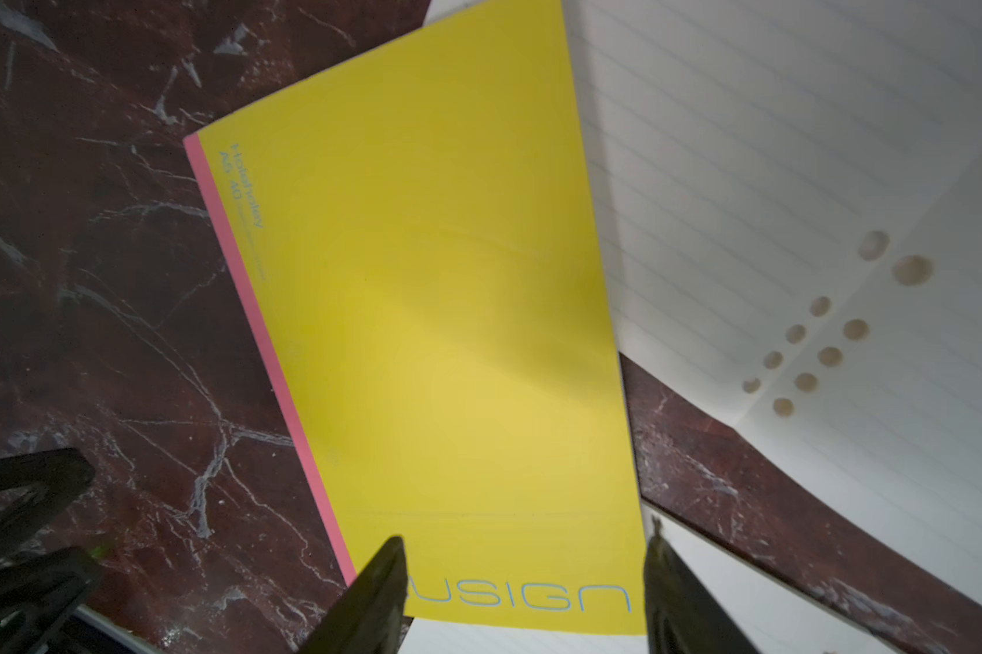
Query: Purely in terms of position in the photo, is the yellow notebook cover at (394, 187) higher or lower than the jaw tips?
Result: higher
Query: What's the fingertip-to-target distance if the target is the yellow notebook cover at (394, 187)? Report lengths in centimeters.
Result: around 11.5 centimeters
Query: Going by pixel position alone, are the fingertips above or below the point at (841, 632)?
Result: above
